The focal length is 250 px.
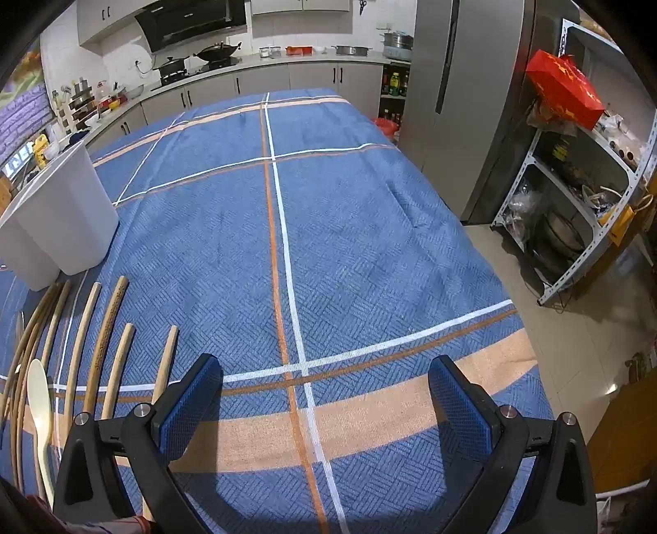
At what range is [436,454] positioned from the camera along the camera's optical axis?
8.5cm

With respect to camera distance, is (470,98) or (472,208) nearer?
(470,98)

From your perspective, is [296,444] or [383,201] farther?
[383,201]

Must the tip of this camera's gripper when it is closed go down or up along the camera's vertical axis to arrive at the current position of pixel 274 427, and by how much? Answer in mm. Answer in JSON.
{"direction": "down", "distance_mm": 25}

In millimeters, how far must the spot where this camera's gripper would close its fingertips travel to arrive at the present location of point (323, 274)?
43

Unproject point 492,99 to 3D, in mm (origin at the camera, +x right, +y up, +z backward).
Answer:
(766, 844, -717)

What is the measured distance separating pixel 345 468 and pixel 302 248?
12.1 centimetres

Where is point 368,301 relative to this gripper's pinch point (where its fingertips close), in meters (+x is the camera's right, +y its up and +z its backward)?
(0.022, 0.027, -0.001)

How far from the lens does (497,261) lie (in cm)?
116.8

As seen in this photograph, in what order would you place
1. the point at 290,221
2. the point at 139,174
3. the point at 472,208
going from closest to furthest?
the point at 290,221 → the point at 139,174 → the point at 472,208

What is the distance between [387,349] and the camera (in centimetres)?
11.5

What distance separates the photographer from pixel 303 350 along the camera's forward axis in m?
0.115

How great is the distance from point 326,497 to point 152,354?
0.112m

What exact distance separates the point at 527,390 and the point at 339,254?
13.7cm

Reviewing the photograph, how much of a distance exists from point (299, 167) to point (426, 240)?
127 millimetres

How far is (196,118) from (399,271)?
0.431 metres

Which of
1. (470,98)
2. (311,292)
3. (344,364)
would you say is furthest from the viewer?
(470,98)

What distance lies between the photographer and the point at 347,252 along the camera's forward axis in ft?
0.489

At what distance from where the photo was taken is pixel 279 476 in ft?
0.270

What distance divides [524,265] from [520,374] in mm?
1518

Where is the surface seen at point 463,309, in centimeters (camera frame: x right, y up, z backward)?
(7.8, -1.4, -12.5)

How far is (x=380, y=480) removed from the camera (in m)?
0.081

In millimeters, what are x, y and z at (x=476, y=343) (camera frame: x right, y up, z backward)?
(80, -31, -114)

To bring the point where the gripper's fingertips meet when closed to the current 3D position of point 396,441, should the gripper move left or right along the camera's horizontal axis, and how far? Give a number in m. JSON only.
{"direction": "right", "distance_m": 0.030}

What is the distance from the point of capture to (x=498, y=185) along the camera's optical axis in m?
1.075

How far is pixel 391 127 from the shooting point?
1734mm

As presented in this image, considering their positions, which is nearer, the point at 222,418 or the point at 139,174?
the point at 222,418
